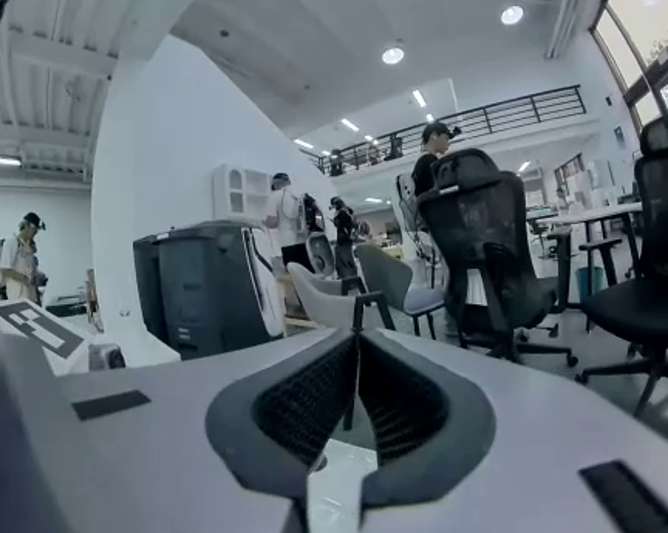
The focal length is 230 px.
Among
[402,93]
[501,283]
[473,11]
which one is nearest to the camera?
[501,283]

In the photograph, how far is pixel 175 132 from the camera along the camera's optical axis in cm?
208.1

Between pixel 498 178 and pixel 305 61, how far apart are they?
20.326 ft

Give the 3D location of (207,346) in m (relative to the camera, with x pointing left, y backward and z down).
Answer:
(0.694, -1.247, 0.462)

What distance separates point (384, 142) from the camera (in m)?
5.843

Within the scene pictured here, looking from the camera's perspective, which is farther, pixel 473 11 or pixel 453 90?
pixel 453 90

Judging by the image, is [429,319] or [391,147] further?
[391,147]

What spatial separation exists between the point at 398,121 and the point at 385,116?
42.7 cm

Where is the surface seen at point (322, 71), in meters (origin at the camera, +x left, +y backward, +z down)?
(0.417, -4.809, -5.013)

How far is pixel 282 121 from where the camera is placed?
656.8 centimetres

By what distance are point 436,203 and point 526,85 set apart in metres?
5.575

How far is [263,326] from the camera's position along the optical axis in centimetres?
149.7

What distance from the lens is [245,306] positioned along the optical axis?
1.398 meters

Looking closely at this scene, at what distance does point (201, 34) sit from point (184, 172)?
163.19 inches

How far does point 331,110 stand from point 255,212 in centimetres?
526.9

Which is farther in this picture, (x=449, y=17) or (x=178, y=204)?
(x=449, y=17)

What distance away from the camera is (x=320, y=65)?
4.583 metres

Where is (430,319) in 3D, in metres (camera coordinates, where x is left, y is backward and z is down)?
(-0.680, -1.615, 0.394)

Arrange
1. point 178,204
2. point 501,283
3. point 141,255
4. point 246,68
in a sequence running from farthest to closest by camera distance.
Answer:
point 246,68
point 178,204
point 141,255
point 501,283

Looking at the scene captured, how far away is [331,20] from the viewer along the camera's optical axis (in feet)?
10.677

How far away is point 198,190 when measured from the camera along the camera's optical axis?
2380mm

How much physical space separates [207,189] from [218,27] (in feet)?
13.656

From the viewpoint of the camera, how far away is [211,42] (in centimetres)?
346.0
